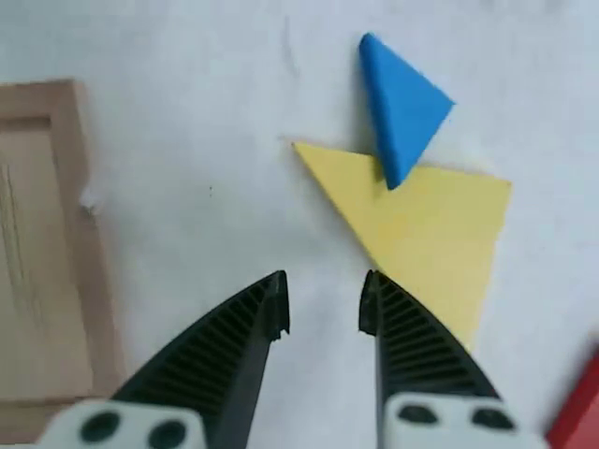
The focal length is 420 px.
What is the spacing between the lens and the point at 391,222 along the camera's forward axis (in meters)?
0.141

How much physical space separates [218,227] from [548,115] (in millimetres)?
118

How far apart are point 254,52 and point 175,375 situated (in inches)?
3.95

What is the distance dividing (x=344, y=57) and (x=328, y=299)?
8.2 centimetres

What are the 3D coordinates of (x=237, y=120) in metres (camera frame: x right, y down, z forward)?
(-0.024, -0.035, 0.139)

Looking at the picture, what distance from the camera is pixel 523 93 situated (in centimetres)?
14.1

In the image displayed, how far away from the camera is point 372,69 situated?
0.131 metres

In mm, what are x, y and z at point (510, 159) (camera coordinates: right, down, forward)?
(68, -22, 144)

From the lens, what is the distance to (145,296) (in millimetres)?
147

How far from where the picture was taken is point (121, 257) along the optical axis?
5.68 inches

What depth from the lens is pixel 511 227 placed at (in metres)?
0.147

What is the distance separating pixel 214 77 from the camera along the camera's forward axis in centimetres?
13.7

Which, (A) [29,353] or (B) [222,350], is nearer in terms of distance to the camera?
(B) [222,350]

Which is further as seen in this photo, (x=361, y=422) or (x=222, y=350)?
(x=361, y=422)

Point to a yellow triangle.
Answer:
(421, 220)

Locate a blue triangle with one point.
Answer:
(402, 107)

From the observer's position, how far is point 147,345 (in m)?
0.149

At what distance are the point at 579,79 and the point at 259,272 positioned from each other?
126mm
